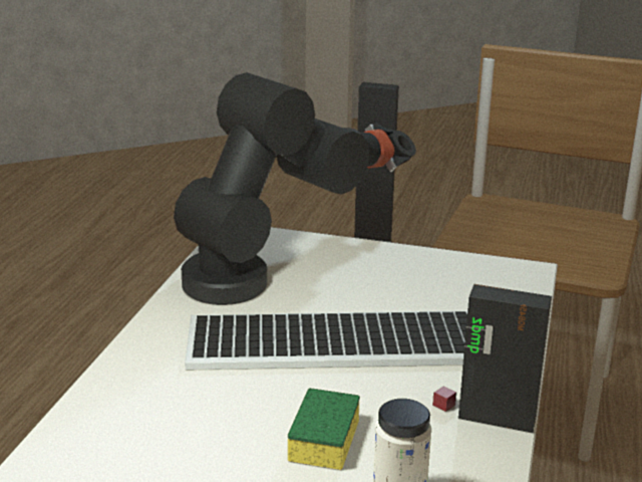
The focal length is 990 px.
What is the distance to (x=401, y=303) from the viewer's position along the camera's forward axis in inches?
59.55

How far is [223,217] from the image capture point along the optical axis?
1.437 metres

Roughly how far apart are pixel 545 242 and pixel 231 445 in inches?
51.53

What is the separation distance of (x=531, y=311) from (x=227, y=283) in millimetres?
514

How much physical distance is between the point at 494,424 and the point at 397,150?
639 mm

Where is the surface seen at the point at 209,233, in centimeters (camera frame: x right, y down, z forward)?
(-16.5, -1.1, 145.5)

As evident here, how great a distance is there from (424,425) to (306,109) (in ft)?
1.973

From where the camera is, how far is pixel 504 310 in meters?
1.162

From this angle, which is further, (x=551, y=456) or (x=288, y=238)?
(x=551, y=456)

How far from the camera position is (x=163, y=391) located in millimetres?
1291

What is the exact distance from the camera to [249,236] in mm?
1481

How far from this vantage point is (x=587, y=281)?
2.133 m

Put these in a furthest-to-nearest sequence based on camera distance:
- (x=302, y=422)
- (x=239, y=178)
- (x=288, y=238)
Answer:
(x=288, y=238) > (x=239, y=178) > (x=302, y=422)

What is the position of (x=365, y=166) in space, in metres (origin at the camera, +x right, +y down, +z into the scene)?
(0.072, -0.120, 1.587)

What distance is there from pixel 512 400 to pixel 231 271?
0.499 m

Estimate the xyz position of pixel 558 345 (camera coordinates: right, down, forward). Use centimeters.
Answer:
(66.6, 29.4, 277.3)

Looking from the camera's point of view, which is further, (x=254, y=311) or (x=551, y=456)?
(x=551, y=456)

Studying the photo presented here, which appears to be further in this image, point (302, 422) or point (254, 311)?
point (254, 311)

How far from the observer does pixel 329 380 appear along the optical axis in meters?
1.320

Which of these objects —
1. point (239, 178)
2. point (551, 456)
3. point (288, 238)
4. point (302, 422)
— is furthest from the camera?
point (551, 456)

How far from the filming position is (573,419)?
245.9 centimetres

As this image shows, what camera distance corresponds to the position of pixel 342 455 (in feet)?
3.742

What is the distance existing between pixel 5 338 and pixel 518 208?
57.28 inches
